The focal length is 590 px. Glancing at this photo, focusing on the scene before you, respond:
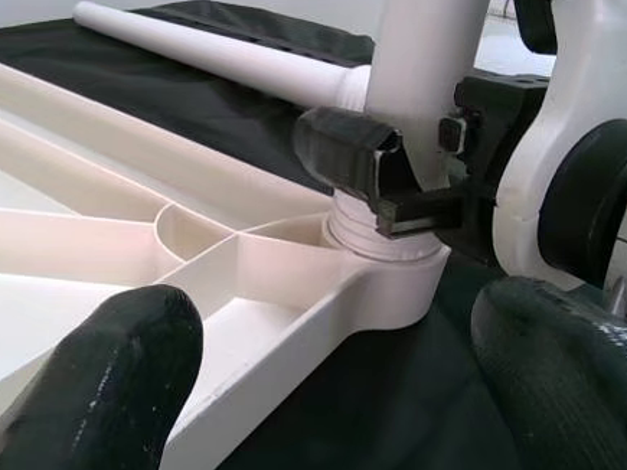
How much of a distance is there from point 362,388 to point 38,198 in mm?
191

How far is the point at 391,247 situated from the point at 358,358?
48 millimetres

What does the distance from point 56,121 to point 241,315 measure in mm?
194

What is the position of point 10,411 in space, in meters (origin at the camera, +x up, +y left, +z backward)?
(-0.021, 0.035, -0.065)

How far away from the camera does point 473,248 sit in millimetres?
215

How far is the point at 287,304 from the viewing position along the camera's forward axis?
0.831 ft

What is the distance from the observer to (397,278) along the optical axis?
0.25m

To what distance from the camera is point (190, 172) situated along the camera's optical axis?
30.9cm

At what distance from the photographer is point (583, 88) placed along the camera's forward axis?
166 mm

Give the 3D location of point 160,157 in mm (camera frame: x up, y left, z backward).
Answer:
(42, 84, -319)

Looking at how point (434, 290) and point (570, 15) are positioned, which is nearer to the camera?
point (570, 15)

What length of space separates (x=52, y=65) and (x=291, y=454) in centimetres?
41.8

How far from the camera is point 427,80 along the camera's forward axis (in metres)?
0.22

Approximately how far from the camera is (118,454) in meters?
0.06

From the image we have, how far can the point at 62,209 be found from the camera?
0.938 ft

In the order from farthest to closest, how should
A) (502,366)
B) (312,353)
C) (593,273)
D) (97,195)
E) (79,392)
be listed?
(97,195)
(312,353)
(593,273)
(502,366)
(79,392)

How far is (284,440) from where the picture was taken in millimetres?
200

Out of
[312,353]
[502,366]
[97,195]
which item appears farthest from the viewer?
[97,195]

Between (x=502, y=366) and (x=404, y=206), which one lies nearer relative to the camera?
(x=502, y=366)

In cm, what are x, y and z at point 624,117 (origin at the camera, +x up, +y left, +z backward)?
(3.4, -9.0, -17.5)

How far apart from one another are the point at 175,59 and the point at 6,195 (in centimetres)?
27.2

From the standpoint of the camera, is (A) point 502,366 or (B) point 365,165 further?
(B) point 365,165

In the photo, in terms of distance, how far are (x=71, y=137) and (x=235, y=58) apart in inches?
7.16
